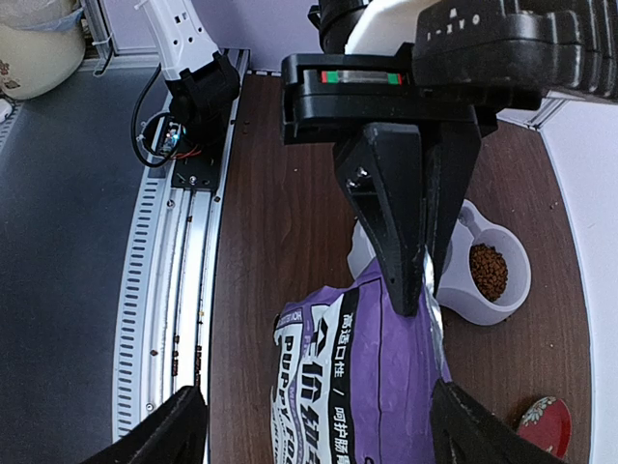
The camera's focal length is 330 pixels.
Is the spot at pixel (407,378) nearer to the point the photo was taken from than the spot at pixel (88,388)? Answer: yes
How far is the spot at pixel (384,355) from the spot at pixel (384,125)? [millimeters] Tell me briefly. Answer: Looks like 100mm.
Of the spot at pixel (321,434) and the spot at pixel (384,125), is the latter farther from the camera? Answer: yes
Find the distance between the spot at pixel (267,89) and the camera. [millimeters] Tell me briefly. Answer: Approximately 542mm.
please estimate depth for the spot at pixel (215,143)
[millimeters] Tell me briefly. Answer: It's 468mm away.
How far off is the spot at pixel (384,355) from whoever took this picture? [millimeters] Tell me briefly. Answer: The camera is 142mm from the spot at pixel (384,355).
I want to know how far the spot at pixel (88,388) is from the spot at pixel (267,89). [millimeters] Tell me briefly. Answer: Just about 547mm.
